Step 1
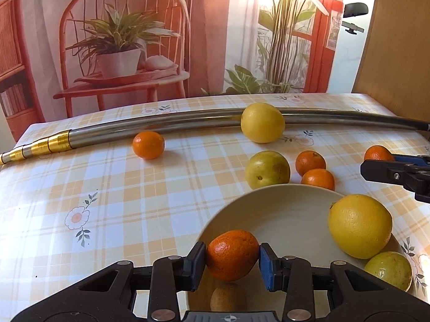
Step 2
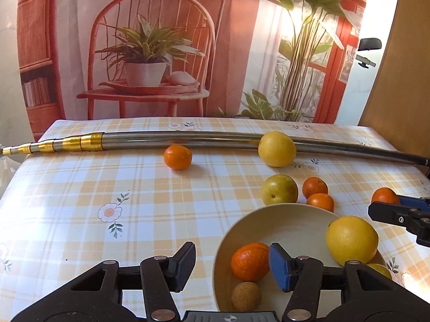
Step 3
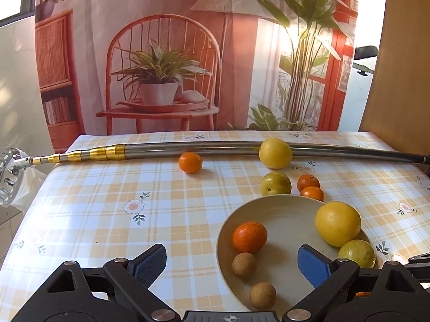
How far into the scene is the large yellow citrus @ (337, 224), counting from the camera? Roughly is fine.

25 centimetres from the camera.

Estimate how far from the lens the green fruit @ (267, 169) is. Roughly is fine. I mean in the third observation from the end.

The green fruit @ (267, 169) sits about 22 centimetres away.

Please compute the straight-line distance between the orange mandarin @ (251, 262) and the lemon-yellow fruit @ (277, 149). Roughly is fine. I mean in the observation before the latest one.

My estimate is 20 centimetres.

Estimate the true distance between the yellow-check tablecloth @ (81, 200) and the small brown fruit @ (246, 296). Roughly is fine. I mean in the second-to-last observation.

Roughly 23 centimetres.

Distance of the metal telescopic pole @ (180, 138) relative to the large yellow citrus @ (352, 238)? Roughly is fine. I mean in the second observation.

About 28 centimetres, straight-line.

